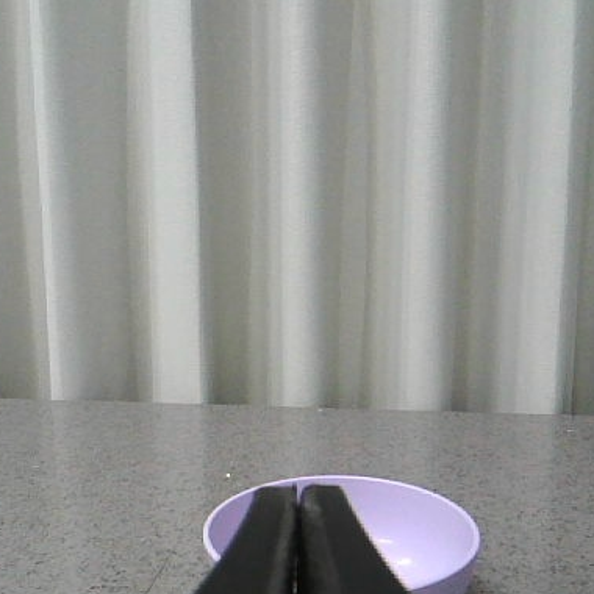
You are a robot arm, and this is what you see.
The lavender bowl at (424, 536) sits 30.5 cm from the gripper's fingertips.
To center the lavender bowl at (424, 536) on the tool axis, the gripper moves 6.8 cm to the right and 16.9 cm down.
